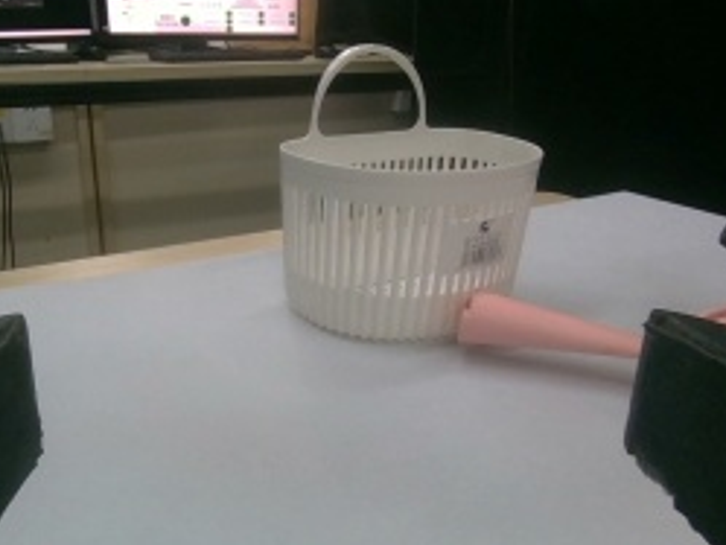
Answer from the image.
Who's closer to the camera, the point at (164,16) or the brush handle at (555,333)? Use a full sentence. The nearer to the camera, of the point at (164,16) and the brush handle at (555,333), is the brush handle at (555,333).
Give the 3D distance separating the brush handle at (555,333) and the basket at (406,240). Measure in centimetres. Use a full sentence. Taking depth into account, the brush handle at (555,333) and the basket at (406,240) are 8.9 cm apart.
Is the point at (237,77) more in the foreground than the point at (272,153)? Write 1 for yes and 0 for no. 1
